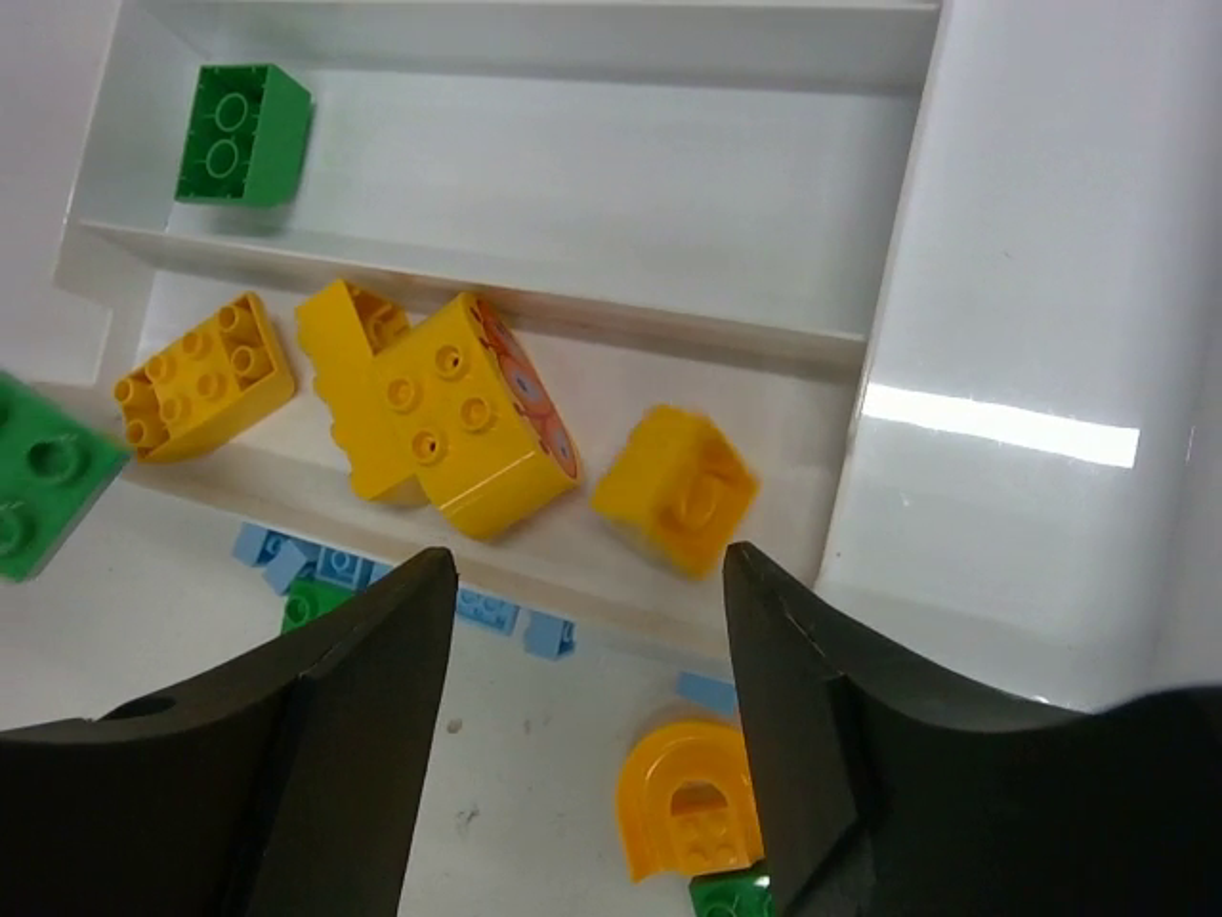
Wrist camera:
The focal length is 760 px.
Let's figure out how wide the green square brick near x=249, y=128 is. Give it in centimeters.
3.8 cm

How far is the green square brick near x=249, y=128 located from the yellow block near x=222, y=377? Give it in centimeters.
8.4 cm

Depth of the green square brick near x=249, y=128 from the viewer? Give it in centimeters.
24.9 cm

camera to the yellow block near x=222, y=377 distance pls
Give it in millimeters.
241 mm

